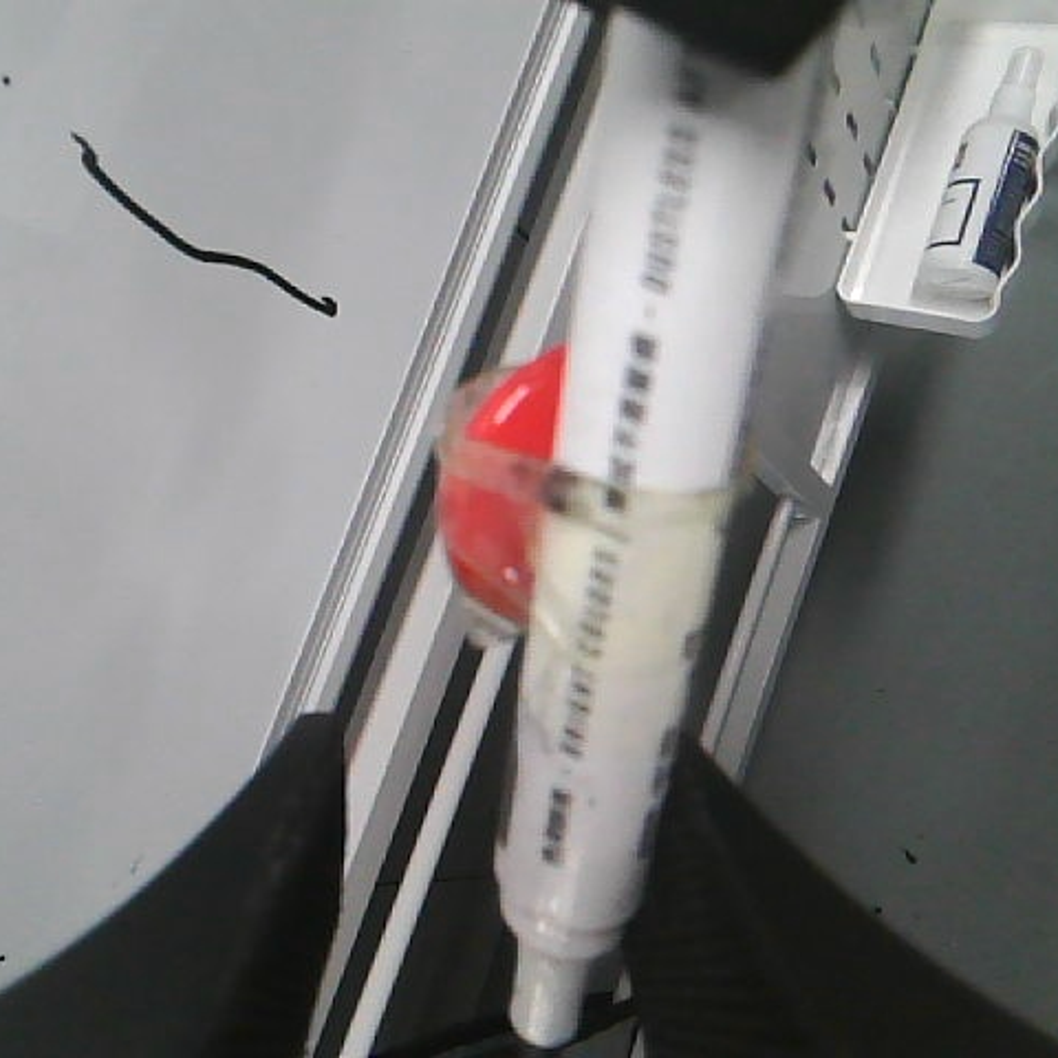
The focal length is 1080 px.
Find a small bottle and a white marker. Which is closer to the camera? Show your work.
Small bottle: at (970, 254), depth: about 57.0 cm
White marker: at (699, 144), depth: about 6.6 cm
Depths: 6.6 < 57.0
Answer: white marker
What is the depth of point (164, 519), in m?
0.256
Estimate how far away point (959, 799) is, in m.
0.945
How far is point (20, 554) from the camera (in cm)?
22.8
